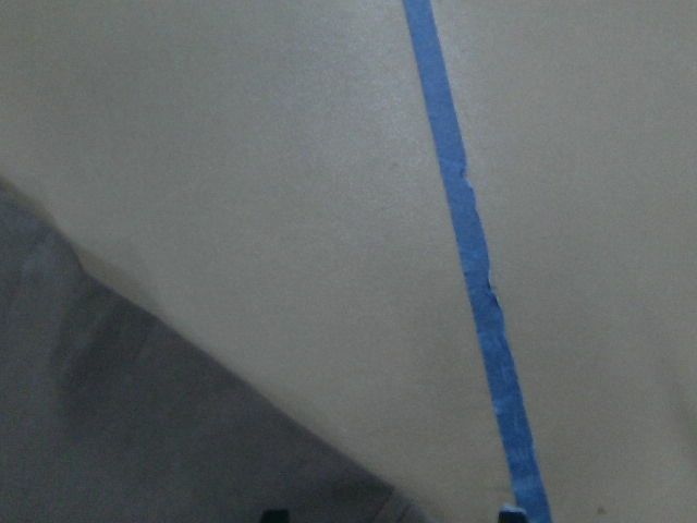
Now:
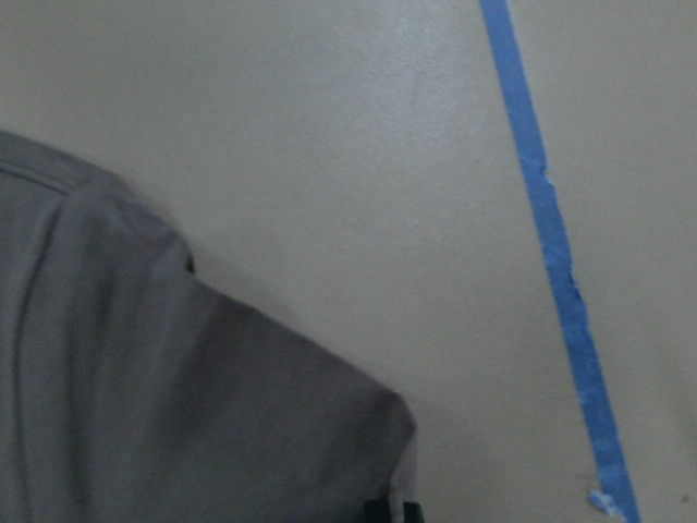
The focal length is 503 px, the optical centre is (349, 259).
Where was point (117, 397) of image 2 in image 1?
out of view
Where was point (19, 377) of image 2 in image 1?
out of view
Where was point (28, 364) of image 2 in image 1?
out of view
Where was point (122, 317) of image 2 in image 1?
out of view
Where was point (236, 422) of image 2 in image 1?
out of view
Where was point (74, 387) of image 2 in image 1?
out of view
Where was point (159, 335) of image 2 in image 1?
out of view
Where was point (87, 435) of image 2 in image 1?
out of view
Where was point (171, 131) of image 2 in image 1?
out of view
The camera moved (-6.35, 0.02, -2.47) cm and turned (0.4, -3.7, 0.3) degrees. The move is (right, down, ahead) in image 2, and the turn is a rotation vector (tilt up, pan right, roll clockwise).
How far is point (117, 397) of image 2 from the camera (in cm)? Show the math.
Same point in image 1: out of view, so can't triangulate
Depth: about 20.0 cm
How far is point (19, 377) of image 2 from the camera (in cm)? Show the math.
Same point in image 1: out of view, so can't triangulate
Depth: about 20.3 cm
